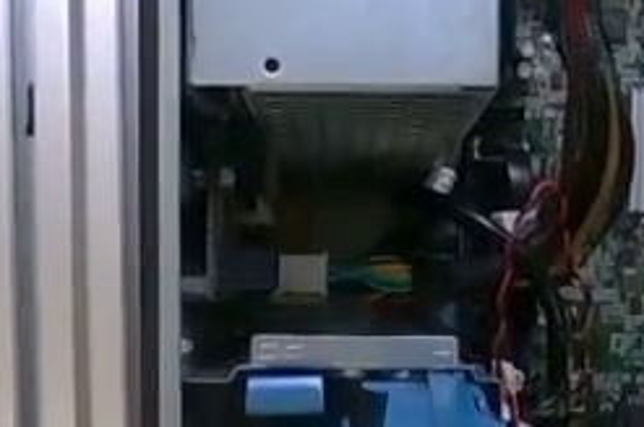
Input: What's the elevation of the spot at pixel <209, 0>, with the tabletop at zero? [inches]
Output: 6.6 inches
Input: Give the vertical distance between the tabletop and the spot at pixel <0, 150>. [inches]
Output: 0.0 inches
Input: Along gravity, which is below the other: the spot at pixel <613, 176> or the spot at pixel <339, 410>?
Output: The spot at pixel <613, 176>
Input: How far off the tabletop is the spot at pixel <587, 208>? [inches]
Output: 3.4 inches
